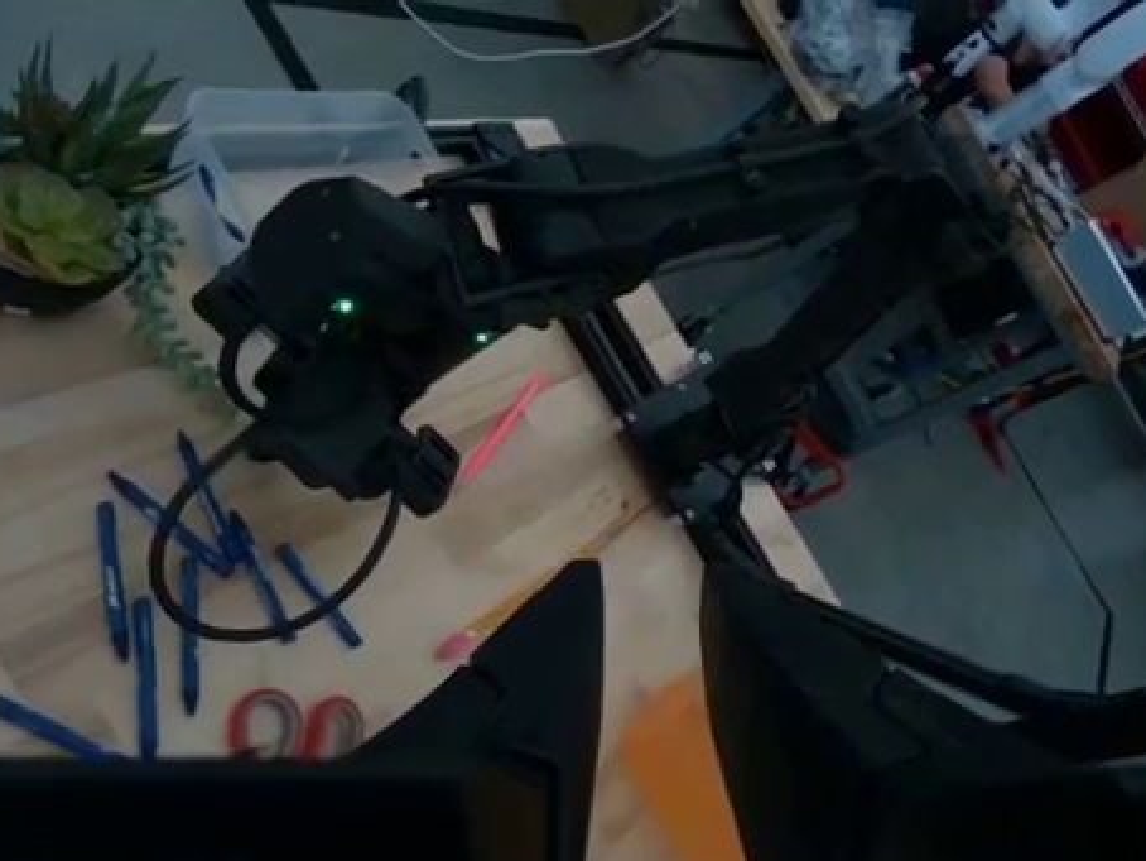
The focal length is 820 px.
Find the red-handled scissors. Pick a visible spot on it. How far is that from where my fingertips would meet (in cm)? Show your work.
Where the fingertips would meet: at (659, 604), depth ≈ 11.0 cm
Red-handled scissors: at (321, 730), depth ≈ 47.9 cm
Ahead = object depth − fingertip depth = 47.9 − 11.0 = 36.9 cm
Right of the fingertips ≈ -16.4 cm
Down from the fingertips ≈ 13.9 cm
Total distance = √(ahead² + right² + down²) = √(36.9² + (-16.4)² + 13.9²) = 42.7 cm
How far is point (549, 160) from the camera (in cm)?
39.5
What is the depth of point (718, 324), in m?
2.76
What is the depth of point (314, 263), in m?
0.36
